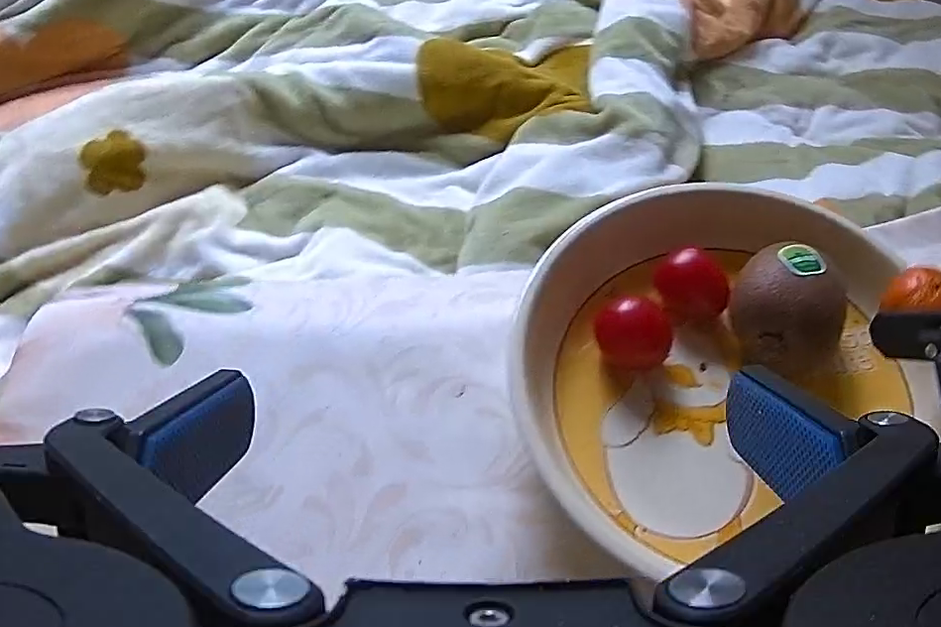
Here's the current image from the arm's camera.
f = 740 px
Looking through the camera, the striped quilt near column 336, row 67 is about 0.68 metres away.
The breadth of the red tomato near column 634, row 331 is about 0.03 metres.
